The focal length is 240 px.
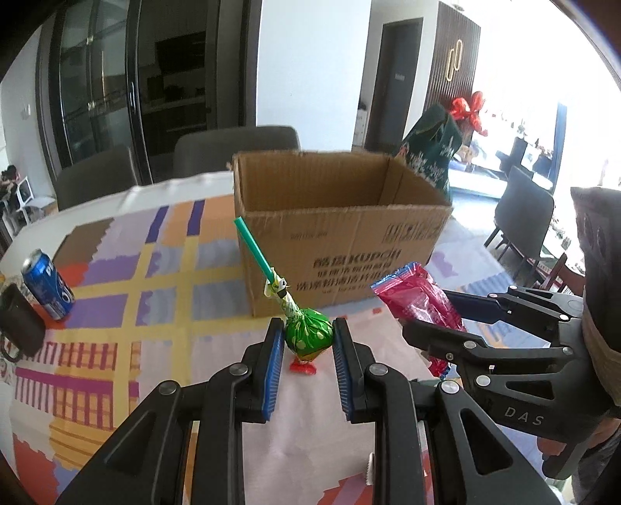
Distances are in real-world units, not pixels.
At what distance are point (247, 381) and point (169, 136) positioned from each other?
3.53 meters

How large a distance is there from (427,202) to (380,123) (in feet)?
11.94

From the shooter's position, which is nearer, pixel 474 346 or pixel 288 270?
pixel 474 346

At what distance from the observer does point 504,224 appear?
1.11 m

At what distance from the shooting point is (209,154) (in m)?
0.58

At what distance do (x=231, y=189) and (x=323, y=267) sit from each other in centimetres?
38.5

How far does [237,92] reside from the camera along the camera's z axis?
3.679 ft

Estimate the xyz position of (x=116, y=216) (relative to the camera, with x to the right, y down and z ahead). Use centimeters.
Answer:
(-46.4, -11.7, 43.4)

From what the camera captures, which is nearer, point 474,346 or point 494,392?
point 494,392

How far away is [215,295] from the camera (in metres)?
0.31

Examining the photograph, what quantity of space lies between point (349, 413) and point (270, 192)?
0.30 metres

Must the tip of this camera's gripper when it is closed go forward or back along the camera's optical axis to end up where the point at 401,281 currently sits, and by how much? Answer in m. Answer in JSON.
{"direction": "forward", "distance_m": 0.026}

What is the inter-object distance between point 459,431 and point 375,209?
0.19 meters

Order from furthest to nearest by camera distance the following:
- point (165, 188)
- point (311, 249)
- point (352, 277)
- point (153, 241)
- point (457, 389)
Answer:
point (165, 188)
point (153, 241)
point (352, 277)
point (311, 249)
point (457, 389)

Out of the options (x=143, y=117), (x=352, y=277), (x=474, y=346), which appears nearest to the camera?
(x=474, y=346)

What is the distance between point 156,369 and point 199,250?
0.21m

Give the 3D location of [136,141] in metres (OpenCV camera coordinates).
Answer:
(-1.071, -0.766, 1.063)

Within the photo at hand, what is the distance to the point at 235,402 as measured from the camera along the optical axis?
6.3cm

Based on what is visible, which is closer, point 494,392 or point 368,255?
point 494,392

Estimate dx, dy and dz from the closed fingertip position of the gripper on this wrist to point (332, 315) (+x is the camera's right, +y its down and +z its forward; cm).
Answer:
(3.2, 3.0, 16.8)

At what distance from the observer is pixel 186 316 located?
0.28m

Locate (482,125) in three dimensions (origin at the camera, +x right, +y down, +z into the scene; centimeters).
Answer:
(187.9, -149.7, 172.4)

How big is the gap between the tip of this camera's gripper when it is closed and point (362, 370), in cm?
5.3

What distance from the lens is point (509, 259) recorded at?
1601mm

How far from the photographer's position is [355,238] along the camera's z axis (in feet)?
0.73

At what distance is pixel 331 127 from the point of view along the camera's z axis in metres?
1.28

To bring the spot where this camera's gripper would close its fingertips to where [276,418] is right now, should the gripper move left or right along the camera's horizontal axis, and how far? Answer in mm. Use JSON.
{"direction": "left", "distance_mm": 31}
